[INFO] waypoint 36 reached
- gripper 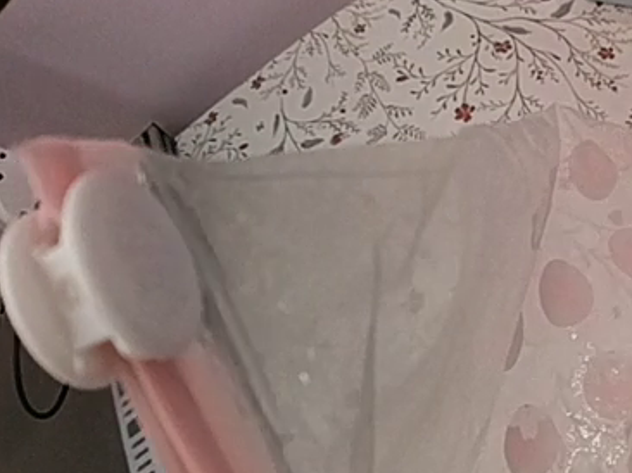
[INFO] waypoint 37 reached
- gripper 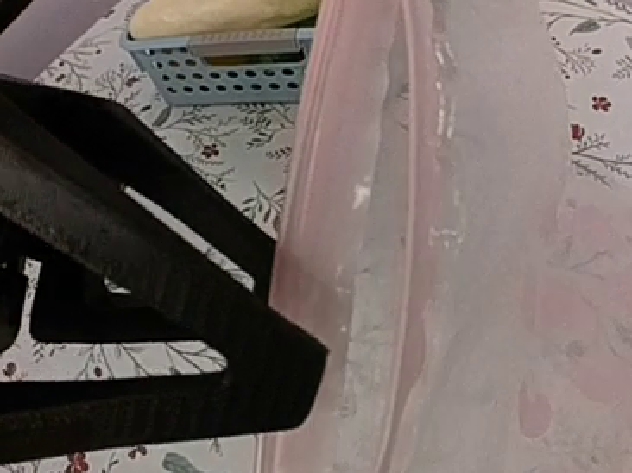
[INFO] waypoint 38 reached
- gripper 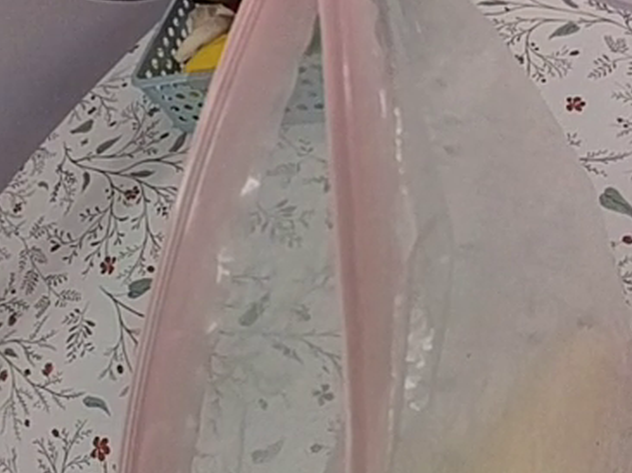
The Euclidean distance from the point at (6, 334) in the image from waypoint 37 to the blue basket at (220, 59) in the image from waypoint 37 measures 330 millimeters.
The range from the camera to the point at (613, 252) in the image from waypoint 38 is 358 millimeters.
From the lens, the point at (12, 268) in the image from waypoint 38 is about 542 millimeters away.
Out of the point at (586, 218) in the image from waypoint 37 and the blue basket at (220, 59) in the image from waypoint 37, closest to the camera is the point at (586, 218) in the image from waypoint 37.
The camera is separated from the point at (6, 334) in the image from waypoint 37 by 132 millimeters.
